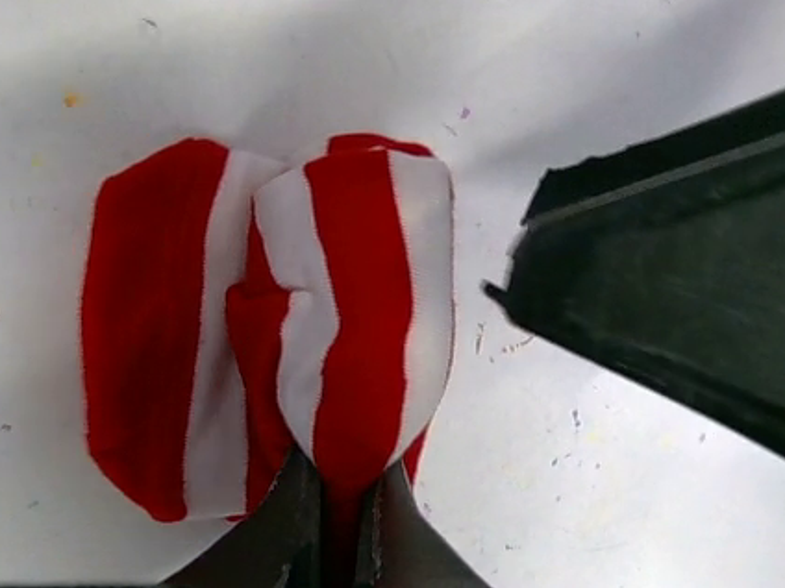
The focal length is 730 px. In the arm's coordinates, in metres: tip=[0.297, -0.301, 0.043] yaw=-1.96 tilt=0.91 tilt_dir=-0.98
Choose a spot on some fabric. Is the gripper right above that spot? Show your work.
Fabric: at (269, 298)
Going straight down, the gripper lands at: (280, 431)
Offset right in the image: about -0.018 m
Offset up in the image: about 0.034 m
Image right, in the arm's axes = (cos(yaw), sin(yaw)) = (cos(-1.96), sin(-1.96)) = (-0.379, -0.925)
Image up, in the arm's axes = (-sin(yaw), cos(yaw)) = (0.925, -0.379)
Move = offset right * image right + offset up * image up = -0.018 * (-0.379, -0.925) + 0.034 * (0.925, -0.379) = (0.038, 0.004) m
New position = tip + move = (0.297, -0.301) + (0.038, 0.004) = (0.335, -0.297) m
Length of the move = sqrt(0.038^2 + 0.004^2) = 0.038 m
Lined up (within 0.02 m)? 0.038 >= 0.02, so no
